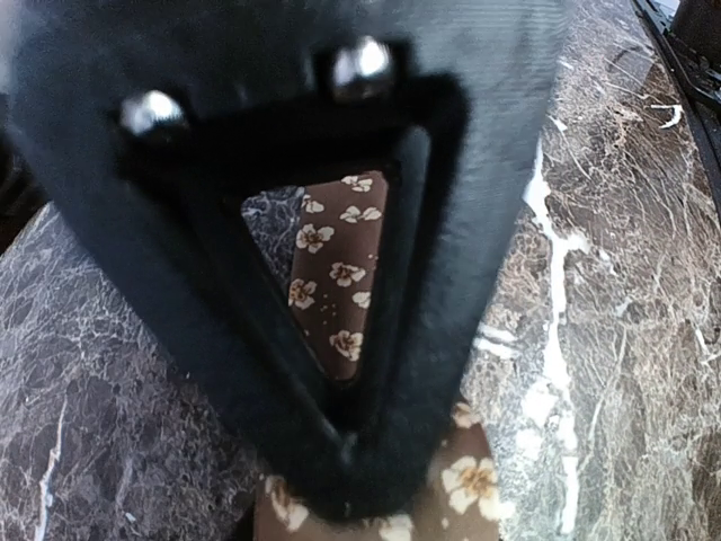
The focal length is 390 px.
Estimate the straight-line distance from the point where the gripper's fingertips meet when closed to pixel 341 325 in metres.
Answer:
0.044

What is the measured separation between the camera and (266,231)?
0.138 metres

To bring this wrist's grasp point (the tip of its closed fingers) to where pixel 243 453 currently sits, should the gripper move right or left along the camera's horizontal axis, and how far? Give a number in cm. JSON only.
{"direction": "left", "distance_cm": 3.3}

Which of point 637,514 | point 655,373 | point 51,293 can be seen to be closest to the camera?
point 637,514

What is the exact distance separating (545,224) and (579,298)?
0.032 metres

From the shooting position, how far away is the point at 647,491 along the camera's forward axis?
3.34 inches

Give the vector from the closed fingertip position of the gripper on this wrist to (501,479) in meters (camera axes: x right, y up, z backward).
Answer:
(0.041, -0.005, -0.001)

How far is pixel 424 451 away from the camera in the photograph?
2.42 inches

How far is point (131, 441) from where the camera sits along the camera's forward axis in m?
0.101

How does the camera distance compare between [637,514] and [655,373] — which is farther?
[655,373]

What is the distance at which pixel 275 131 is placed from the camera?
0.146 ft

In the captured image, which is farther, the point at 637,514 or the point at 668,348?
the point at 668,348

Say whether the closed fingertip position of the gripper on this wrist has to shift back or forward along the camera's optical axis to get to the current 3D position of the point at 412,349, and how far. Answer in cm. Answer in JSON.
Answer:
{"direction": "back", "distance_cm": 3.7}

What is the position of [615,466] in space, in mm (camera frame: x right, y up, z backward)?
(83, -61, -91)

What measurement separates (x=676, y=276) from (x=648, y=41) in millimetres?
288

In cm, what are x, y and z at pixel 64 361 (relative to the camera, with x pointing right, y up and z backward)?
(-10.6, -3.3, -11.4)

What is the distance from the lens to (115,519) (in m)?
0.088

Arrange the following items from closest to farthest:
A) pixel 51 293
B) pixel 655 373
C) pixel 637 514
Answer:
pixel 637 514 → pixel 655 373 → pixel 51 293

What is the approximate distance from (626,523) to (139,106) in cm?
15.4

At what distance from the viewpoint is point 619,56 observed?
216 mm

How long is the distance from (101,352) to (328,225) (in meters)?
0.094

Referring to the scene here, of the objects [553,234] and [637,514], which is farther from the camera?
[553,234]

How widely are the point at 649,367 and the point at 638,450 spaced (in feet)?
0.099

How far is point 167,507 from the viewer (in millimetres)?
91

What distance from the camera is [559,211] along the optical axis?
14.0cm

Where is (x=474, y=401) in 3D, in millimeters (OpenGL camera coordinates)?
(37, -38, -106)
